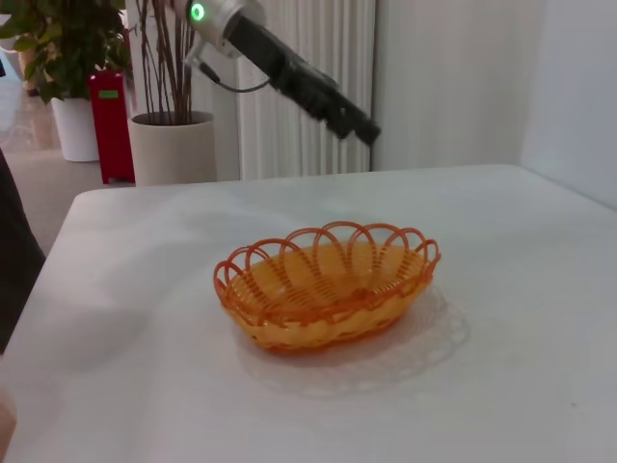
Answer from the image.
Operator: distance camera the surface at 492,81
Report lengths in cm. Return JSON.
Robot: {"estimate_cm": 111.4}
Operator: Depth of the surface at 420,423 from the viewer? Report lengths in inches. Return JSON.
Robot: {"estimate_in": 12.2}
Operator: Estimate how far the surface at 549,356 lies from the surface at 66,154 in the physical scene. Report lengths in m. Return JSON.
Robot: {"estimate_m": 3.625}
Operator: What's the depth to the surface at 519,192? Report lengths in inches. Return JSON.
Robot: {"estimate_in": 27.1}
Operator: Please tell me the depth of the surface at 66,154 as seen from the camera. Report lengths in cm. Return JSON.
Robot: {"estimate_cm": 355.2}
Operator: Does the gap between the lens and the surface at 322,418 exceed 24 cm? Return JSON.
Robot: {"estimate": true}
